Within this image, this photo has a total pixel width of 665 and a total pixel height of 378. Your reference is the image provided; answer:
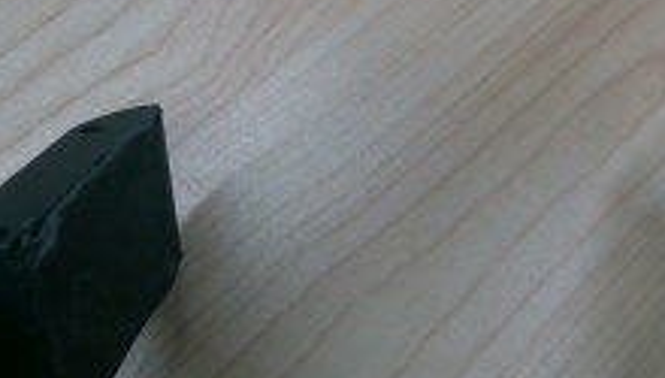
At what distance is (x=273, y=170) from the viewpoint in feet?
0.37

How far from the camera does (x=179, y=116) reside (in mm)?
117

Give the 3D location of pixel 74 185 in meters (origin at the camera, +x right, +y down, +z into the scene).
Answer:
(-0.028, 0.000, 0.075)

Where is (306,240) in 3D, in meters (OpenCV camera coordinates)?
(-0.004, 0.008, 0.108)

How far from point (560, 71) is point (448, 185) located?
31 mm

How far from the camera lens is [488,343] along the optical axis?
10.0 centimetres

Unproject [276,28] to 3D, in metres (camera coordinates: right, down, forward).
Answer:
(-0.010, -0.030, 0.122)

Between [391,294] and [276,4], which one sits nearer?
[391,294]

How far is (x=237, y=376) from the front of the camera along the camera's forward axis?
10.1 centimetres

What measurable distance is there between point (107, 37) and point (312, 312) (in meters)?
0.06

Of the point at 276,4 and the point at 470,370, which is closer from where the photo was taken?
the point at 470,370

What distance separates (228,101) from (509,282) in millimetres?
57

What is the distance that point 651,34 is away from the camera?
0.12m

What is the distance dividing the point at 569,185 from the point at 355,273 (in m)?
0.04

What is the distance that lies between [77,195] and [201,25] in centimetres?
5.8

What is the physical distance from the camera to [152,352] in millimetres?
104

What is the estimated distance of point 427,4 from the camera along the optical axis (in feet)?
0.40

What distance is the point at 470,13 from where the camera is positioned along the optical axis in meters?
0.12

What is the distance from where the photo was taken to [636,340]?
9.8cm

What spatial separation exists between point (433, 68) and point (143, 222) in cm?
5.8
